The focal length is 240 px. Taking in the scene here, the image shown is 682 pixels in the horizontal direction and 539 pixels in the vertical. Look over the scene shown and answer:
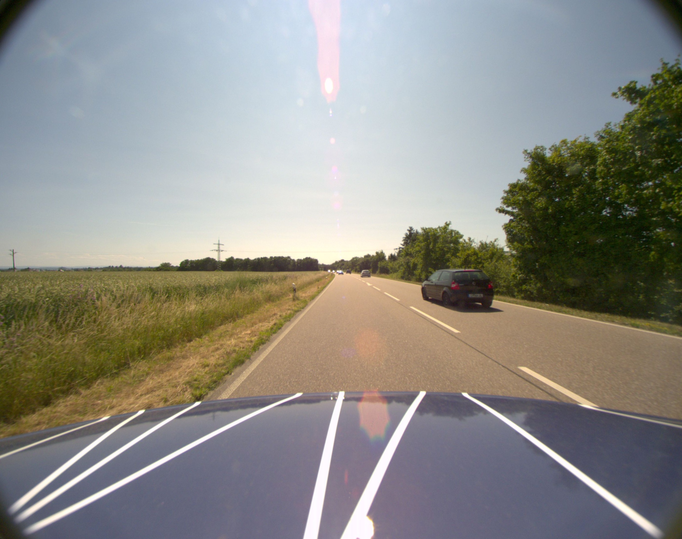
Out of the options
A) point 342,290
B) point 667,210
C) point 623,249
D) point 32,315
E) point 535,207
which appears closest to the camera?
point 32,315

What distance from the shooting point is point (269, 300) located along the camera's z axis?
1342 centimetres

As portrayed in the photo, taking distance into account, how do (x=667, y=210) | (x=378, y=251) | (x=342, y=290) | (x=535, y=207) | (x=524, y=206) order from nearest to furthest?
(x=667, y=210)
(x=524, y=206)
(x=535, y=207)
(x=342, y=290)
(x=378, y=251)

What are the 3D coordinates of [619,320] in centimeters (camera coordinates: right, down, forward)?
(856, 148, 739)

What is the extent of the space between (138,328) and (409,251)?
33.5 meters

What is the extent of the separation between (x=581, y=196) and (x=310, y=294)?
1388cm

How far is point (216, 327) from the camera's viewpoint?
24.8 ft

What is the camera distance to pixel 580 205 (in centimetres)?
883

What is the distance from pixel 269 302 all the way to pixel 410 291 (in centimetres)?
943

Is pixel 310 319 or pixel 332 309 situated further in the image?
pixel 332 309

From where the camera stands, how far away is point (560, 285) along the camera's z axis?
9.47 m

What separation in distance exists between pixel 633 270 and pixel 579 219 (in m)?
2.34

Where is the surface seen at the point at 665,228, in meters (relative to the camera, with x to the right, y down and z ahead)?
(8.82, -1.19, 6.55)

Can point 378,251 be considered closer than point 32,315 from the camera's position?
No

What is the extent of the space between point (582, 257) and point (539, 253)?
5.99 ft

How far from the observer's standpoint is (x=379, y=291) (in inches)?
680

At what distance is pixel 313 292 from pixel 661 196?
15968 millimetres

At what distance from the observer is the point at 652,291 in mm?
6691

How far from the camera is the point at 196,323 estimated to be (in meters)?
6.75

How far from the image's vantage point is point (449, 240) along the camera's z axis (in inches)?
946

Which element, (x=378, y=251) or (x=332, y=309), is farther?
(x=378, y=251)

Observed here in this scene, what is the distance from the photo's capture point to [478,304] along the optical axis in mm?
6623

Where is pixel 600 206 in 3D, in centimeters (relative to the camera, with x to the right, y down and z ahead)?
(900, -227, 836)
